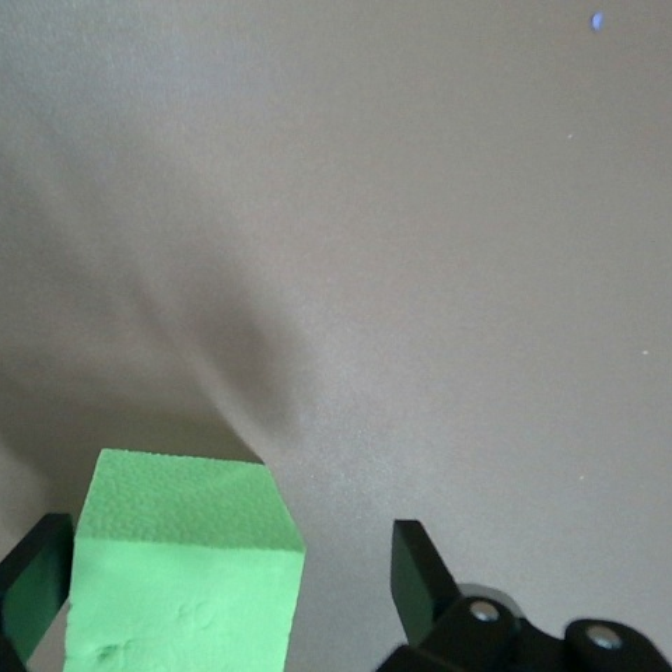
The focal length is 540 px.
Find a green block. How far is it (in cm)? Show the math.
Pixel: (189, 552)
Edge pixels: (74, 559), (300, 580)
Span in the image = √((300 − 74)² + (580 − 559)²) = 227 px
Physical span ≈ 5.6 cm
Depth = focal length × physical span / span in the image = 540 × 5.6 / 227 = 13.3 cm
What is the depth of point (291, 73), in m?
0.177
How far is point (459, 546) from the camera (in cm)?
22.3
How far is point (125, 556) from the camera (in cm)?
13.1
